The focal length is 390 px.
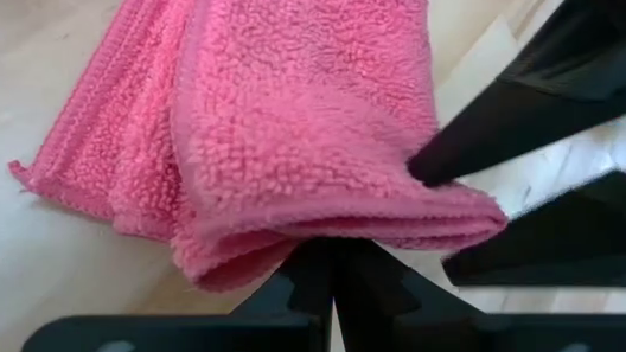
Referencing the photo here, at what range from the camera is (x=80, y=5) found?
0.359 feet

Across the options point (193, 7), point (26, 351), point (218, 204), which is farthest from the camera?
point (193, 7)

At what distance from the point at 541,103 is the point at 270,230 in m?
0.068

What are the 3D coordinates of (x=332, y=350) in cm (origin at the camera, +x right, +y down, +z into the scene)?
(0.7, 6.1, 13.5)

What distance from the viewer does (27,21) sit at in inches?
3.98

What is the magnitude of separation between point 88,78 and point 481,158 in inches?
4.22

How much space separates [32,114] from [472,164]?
114mm

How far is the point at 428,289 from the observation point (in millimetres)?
67

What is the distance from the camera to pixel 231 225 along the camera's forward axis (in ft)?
0.284

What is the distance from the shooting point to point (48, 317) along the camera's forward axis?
9.2cm

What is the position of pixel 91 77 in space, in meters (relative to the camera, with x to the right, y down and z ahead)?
(-0.063, -0.028, 0.105)

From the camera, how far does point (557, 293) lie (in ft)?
0.711

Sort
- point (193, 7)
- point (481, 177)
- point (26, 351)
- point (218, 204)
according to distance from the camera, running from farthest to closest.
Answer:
point (481, 177) → point (193, 7) → point (218, 204) → point (26, 351)

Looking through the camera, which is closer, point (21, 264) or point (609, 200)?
point (21, 264)

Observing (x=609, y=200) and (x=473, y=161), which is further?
(x=609, y=200)

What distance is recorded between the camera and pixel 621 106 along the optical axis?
0.085m

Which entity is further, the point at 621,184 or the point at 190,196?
the point at 621,184

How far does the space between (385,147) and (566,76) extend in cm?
4.4

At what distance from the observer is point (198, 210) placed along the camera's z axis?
9.0 centimetres

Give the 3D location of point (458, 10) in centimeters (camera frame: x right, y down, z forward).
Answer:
(8.1, -9.2, 21.6)

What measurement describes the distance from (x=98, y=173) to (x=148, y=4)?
5.6cm

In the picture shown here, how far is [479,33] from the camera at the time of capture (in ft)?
0.733
